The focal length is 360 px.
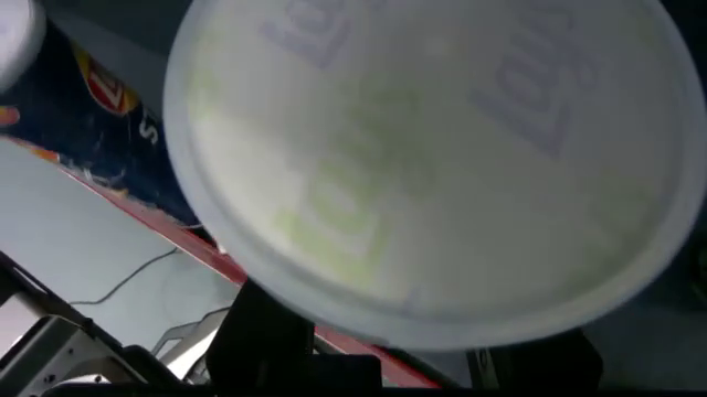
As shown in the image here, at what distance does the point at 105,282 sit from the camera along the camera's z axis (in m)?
1.18

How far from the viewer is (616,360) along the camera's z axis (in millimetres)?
271

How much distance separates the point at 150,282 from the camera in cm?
114.6

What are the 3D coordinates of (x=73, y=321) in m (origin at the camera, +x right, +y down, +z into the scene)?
(-0.343, 0.151, 0.444)

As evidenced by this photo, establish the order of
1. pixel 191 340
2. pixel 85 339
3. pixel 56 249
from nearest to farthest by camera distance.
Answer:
pixel 85 339 → pixel 191 340 → pixel 56 249

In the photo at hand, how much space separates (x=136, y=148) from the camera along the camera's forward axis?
0.691 ft

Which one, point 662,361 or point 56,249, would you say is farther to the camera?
point 56,249

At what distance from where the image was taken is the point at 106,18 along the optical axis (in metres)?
0.44

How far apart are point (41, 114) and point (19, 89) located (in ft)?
0.05

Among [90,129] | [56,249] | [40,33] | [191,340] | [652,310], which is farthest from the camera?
[56,249]

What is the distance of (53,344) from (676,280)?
63.9 cm

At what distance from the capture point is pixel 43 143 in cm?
16.9

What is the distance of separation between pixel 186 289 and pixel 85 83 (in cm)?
111.0

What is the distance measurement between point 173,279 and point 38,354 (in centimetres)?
78.1

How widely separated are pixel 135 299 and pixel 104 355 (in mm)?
800

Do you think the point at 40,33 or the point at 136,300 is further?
the point at 136,300

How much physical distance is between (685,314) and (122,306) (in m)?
1.35

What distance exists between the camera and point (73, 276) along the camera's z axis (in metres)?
1.20

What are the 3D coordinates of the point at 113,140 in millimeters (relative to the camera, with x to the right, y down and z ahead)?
(-129, -32, 194)

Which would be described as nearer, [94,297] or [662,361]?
[662,361]

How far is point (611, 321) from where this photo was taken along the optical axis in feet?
0.92

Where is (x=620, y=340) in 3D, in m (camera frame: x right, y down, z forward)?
(0.209, 0.109, 0.276)

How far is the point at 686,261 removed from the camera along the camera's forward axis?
0.29 m
